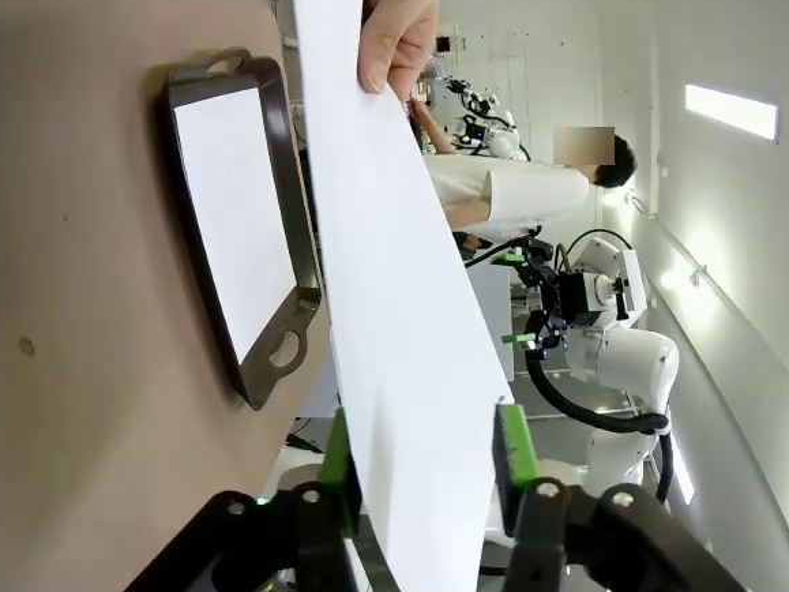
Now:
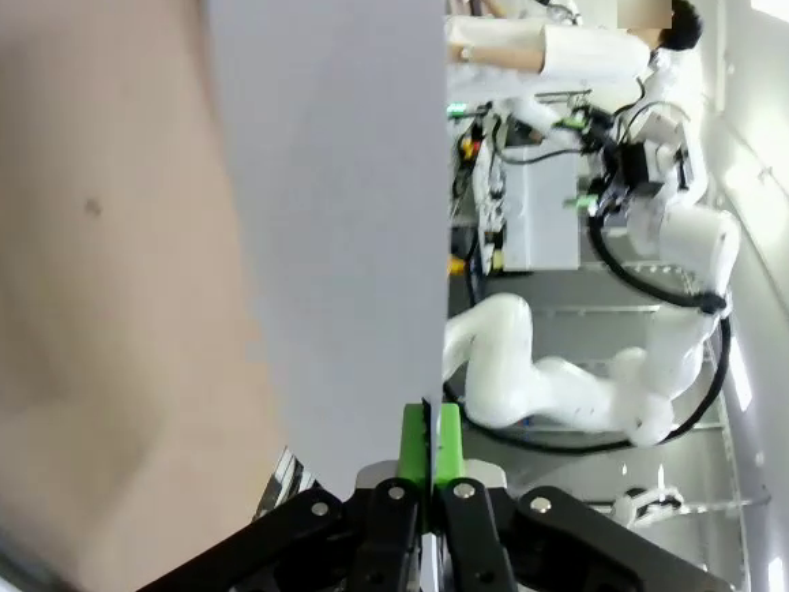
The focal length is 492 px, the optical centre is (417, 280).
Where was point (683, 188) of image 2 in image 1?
[622, 316]
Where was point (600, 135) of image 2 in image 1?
[539, 267]
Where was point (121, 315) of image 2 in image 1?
[58, 453]
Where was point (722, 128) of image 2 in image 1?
[656, 231]
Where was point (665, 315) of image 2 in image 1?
[605, 437]
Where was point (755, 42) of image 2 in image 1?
[689, 144]
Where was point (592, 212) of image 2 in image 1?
[531, 345]
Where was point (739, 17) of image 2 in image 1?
[673, 119]
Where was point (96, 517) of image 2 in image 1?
out of view
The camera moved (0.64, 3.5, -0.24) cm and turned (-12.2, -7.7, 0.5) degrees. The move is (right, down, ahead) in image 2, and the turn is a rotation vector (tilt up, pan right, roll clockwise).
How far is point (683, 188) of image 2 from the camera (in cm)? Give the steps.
Same point in image 1: (622, 316)
Lens distortion: too large to triangulate
Estimated depth ≈ 57.1 cm
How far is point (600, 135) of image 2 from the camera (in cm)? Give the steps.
Same point in image 1: (539, 267)
Lens distortion: too large to triangulate
Estimated depth ≈ 55.1 cm
